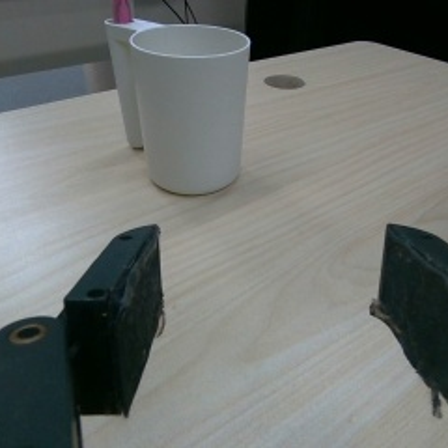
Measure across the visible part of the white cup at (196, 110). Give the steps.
Actual size ≈ 6.7 cm
Endpoints: (139, 110), (243, 110)
Size in pixels = 243 − 139 = 104 px
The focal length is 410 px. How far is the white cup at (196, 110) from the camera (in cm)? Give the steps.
Depth = focal length × actual size ÷ size in pixels = 410 × 6.7 ÷ 104 = 26.4 cm
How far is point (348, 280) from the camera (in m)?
0.226
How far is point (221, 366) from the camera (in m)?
0.181
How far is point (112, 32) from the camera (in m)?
0.278
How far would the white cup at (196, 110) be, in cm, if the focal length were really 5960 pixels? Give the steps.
Depth = focal length × actual size ÷ size in pixels = 5960 × 6.7 ÷ 104 = 384.0 cm
